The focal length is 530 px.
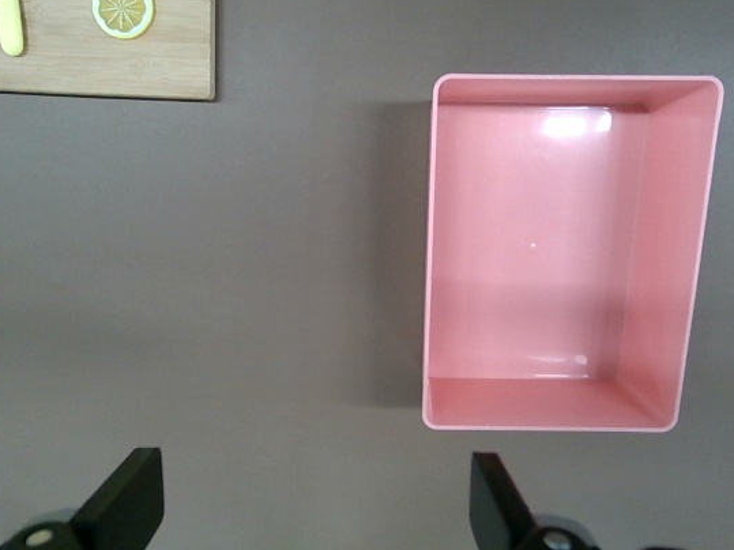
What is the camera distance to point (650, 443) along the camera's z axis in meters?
0.607

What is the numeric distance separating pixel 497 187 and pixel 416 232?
9.6cm

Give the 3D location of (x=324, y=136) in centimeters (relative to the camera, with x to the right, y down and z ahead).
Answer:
(-4.3, -14.2, 53.7)

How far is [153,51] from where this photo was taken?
1.683 feet

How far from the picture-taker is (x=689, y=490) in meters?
0.619

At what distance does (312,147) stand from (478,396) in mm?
311

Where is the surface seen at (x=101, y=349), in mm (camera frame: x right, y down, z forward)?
(-301, 84, 588)

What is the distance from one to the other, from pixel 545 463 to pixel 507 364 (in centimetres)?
13.2

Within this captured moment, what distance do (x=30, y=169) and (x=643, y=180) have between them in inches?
25.23

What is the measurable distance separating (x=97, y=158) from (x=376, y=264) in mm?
314

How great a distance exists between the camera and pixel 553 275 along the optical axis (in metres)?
0.567

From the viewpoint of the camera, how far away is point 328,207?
1.814 ft

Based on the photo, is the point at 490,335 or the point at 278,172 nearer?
the point at 278,172

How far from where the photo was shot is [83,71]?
1.697 ft

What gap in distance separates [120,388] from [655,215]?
1.988 ft

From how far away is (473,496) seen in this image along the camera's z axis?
14.4 cm

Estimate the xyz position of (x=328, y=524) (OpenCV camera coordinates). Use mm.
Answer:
(-46, 301, 634)

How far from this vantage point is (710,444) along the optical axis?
607mm

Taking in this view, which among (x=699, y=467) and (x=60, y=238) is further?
(x=699, y=467)

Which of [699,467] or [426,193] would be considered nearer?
[426,193]

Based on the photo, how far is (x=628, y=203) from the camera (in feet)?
1.803
